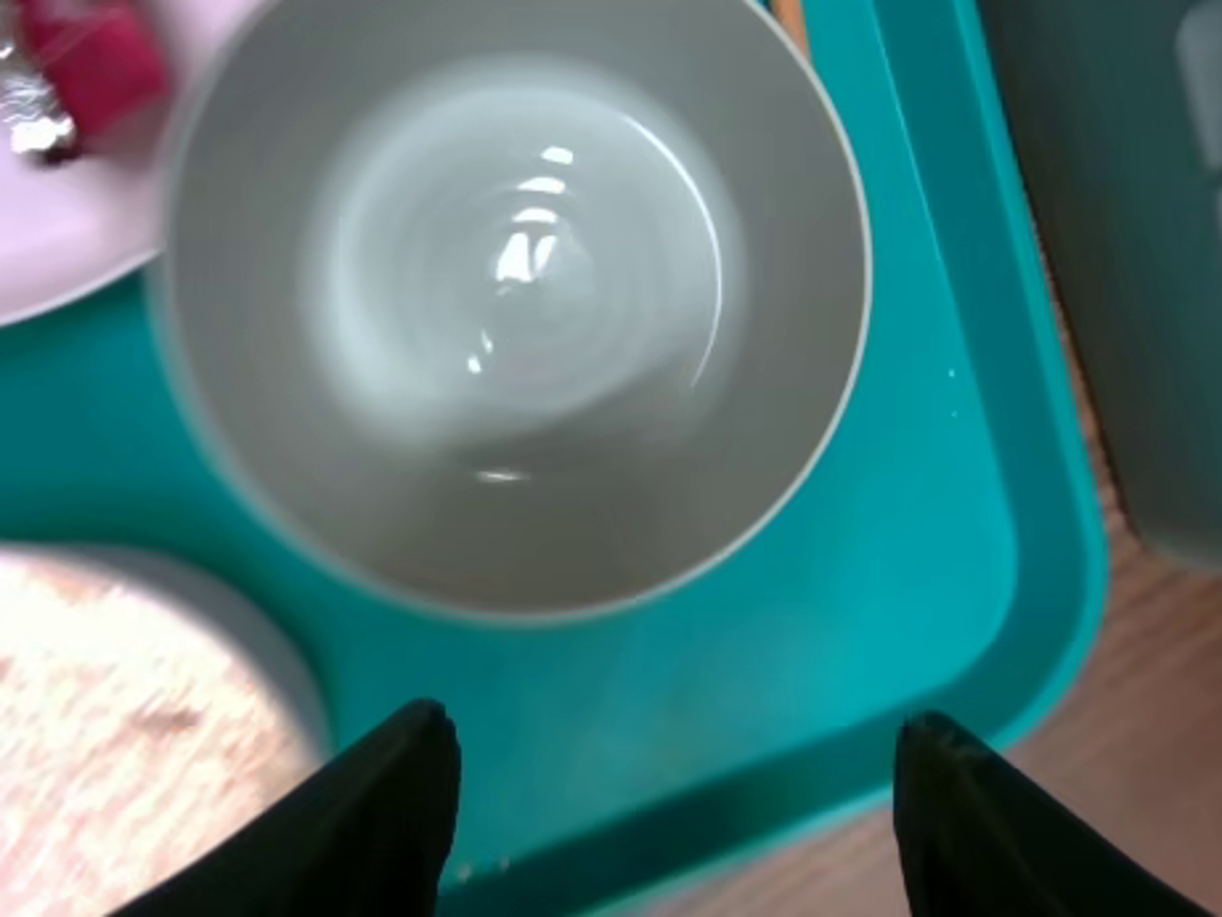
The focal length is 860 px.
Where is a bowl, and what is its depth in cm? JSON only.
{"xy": [515, 263], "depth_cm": 18.7}
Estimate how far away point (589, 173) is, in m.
0.186
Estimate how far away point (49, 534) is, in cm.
18.5
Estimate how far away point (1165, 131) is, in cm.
16.7
